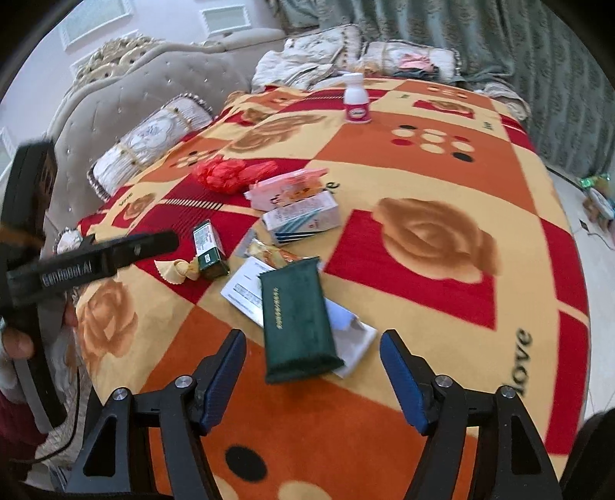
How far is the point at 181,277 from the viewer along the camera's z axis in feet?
0.713

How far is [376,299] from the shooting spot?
0.590ft

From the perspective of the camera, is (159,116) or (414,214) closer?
(414,214)

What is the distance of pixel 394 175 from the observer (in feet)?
0.869

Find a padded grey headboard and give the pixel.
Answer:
(162,85)

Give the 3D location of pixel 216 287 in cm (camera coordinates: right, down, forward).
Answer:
(-9.1, 1.4, 21.8)

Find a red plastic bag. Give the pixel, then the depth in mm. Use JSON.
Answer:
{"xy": [231, 175], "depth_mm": 288}

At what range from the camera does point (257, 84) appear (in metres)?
1.067

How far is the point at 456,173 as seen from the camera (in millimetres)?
251

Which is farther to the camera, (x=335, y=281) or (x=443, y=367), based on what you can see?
(x=335, y=281)

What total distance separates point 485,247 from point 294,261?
0.184 metres

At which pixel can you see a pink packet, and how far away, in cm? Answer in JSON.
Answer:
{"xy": [285, 189], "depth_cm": 20.3}

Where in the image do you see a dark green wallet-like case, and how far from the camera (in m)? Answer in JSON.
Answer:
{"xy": [298, 319], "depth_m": 0.150}

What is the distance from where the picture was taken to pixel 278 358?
0.456ft

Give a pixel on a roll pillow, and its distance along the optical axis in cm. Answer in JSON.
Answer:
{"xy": [150, 142], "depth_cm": 69.2}

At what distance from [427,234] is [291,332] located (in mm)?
157

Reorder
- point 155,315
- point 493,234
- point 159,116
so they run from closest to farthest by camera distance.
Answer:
point 493,234 < point 155,315 < point 159,116

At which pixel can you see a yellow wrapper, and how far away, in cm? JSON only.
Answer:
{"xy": [177, 271], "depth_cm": 21.5}

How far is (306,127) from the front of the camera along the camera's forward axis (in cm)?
40.4

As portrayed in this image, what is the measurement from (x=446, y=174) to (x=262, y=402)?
1.057ft

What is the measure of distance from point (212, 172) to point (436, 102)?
586 millimetres

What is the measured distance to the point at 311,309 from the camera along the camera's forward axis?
0.153 meters

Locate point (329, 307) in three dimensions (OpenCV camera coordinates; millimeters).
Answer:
(14, 24, 162)
